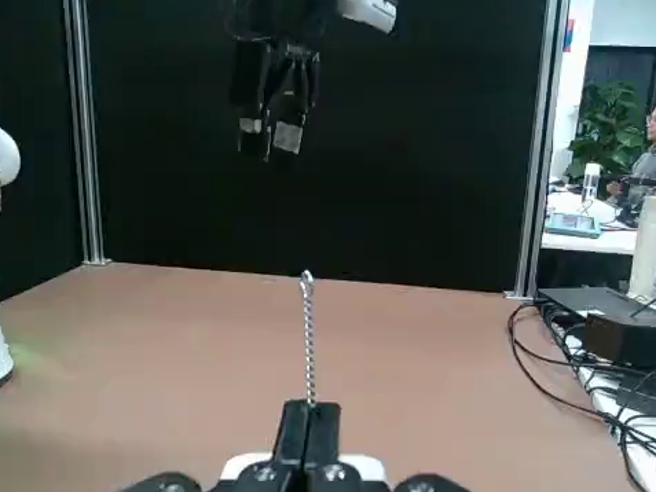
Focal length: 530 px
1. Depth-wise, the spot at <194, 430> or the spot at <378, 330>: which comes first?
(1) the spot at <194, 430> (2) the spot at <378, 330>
1
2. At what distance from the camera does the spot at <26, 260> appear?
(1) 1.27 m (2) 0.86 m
1
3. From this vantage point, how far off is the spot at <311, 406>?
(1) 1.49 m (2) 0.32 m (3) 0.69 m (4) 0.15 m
4
